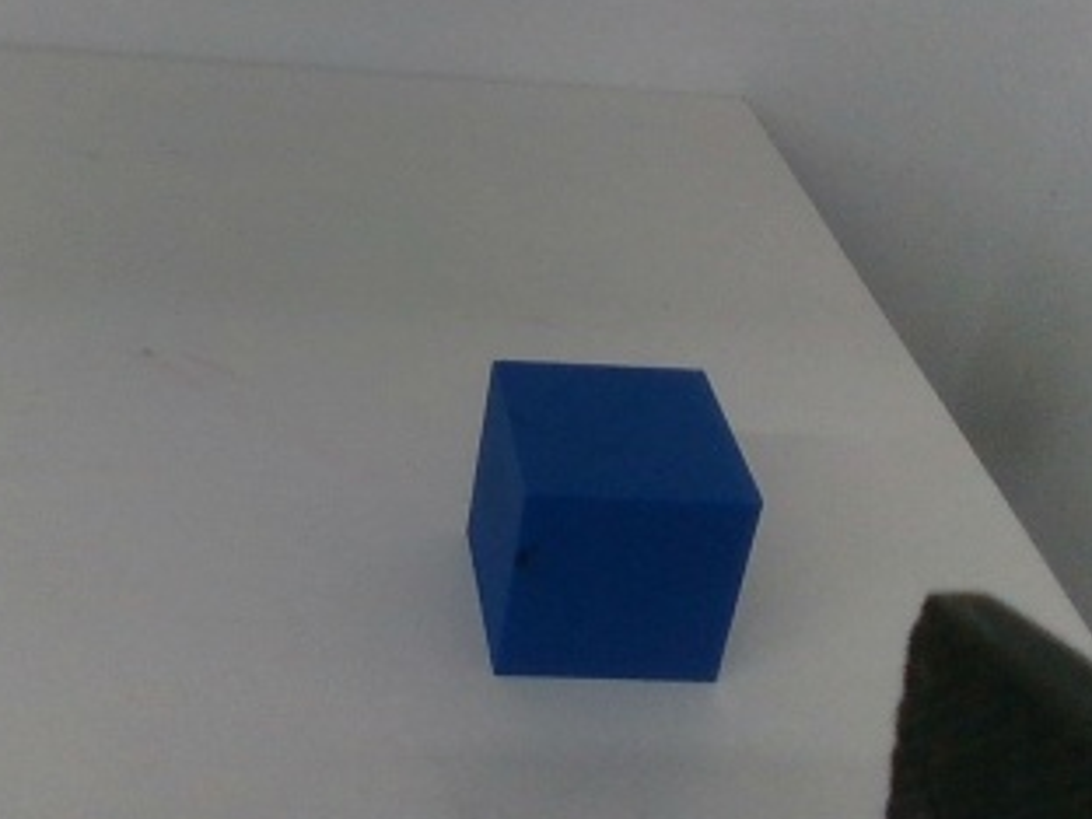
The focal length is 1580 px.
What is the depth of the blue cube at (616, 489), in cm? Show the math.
True size: about 6.8 cm
Edge pixels: (610, 676), (620, 368)
Size in the image = sqrt((620 - 610)^2 + (676 - 368)^2) = 308 px
Distance = focal length * true size / size in the image = 1580 * 6.8 / 308 = 34.9 cm
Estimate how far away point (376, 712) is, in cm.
33.0
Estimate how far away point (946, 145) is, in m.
0.664
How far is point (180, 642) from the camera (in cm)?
34.4
